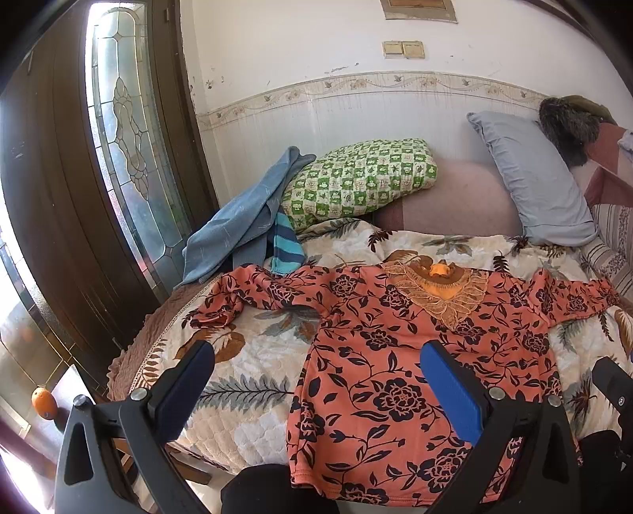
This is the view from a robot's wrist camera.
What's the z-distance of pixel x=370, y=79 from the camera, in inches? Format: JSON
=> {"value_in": 30.2}
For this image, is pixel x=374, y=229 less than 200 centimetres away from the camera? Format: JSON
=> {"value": true}
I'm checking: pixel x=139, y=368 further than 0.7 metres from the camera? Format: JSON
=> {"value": false}
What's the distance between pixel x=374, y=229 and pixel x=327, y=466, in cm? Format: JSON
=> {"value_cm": 64.9}
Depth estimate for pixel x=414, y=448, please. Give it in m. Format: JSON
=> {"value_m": 0.243}
